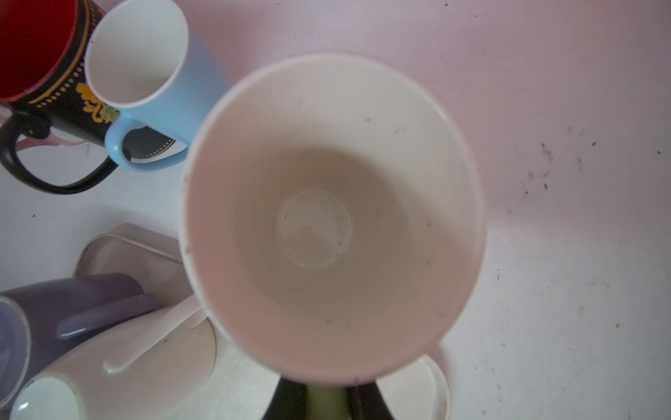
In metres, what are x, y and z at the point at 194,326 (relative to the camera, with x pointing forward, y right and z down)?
(0.211, -0.114, 0.098)

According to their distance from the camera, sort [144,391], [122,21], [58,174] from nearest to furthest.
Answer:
1. [144,391]
2. [122,21]
3. [58,174]

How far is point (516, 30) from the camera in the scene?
0.767 ft

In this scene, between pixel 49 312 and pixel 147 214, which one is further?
pixel 147 214

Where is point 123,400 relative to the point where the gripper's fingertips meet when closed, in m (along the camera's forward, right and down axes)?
(0.049, -0.120, 0.059)

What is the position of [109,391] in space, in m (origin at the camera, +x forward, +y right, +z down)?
(0.139, -0.126, 0.102)

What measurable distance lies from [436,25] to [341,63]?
0.864 ft

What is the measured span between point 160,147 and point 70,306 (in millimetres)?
159

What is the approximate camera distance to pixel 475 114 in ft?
0.745

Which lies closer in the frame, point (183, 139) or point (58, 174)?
point (183, 139)

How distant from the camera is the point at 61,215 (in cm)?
28.2

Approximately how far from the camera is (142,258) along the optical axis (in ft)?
0.829

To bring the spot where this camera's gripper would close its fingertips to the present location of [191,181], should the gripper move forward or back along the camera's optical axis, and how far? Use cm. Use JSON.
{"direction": "back", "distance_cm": 3.3}

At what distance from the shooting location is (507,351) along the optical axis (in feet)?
0.636

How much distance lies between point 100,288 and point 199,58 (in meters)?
0.206

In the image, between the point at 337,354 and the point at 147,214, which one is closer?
the point at 337,354

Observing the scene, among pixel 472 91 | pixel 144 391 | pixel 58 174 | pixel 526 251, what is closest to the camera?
pixel 144 391

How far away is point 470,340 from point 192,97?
0.950 ft

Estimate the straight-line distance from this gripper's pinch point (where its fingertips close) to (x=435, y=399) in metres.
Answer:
0.168

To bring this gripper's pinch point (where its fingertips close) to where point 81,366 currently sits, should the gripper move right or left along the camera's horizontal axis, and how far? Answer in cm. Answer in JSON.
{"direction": "left", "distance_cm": 14.3}

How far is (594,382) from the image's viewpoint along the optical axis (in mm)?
183

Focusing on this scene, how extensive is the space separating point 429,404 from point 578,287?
15.2 cm

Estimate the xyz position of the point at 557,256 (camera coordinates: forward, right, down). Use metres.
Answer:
(0.199, 0.201, 0.037)

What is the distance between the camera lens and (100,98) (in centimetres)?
16.4

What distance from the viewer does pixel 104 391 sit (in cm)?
13.8

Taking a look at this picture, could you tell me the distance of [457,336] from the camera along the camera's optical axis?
201 millimetres

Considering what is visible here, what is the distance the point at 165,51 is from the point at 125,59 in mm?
31
